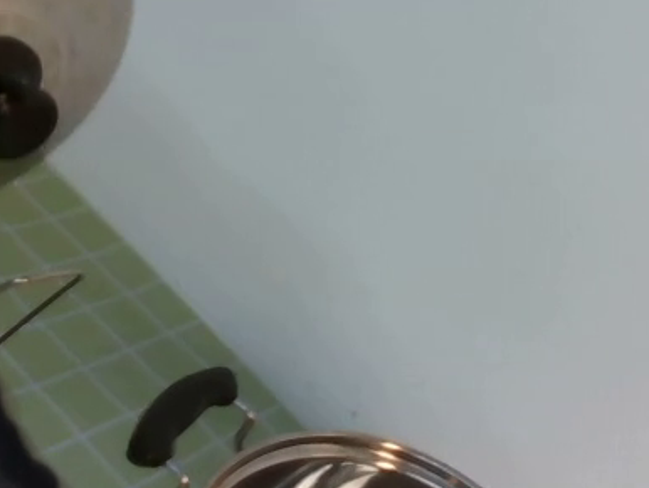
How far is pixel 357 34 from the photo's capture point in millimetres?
664

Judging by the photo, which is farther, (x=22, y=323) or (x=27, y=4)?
(x=22, y=323)

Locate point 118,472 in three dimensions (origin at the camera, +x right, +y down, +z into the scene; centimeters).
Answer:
(-12.9, 14.3, 66.0)

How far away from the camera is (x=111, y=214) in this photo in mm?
866

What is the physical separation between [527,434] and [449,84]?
0.750 ft

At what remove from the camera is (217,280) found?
807mm

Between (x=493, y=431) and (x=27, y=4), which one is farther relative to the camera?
(x=493, y=431)

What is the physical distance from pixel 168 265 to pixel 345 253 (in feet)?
0.60

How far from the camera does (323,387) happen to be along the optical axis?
0.76 metres

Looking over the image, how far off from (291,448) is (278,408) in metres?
0.22

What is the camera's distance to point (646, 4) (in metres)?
0.53

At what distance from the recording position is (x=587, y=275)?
1.960ft

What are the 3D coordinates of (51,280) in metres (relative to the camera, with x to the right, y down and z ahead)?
(-0.201, 0.026, 0.772)

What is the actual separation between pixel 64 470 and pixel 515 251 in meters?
0.31

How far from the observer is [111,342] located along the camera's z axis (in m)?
0.75

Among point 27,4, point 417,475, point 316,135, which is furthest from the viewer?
point 316,135

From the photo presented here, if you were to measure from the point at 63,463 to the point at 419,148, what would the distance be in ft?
0.97

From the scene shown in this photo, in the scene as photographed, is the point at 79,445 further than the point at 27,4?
Yes

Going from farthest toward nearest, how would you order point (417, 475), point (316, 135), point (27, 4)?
point (316, 135) > point (417, 475) > point (27, 4)

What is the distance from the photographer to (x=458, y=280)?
2.172ft

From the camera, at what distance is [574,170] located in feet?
1.92

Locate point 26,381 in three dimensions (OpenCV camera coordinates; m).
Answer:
(-0.194, 0.089, 0.687)

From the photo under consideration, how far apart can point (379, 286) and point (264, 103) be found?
155 millimetres
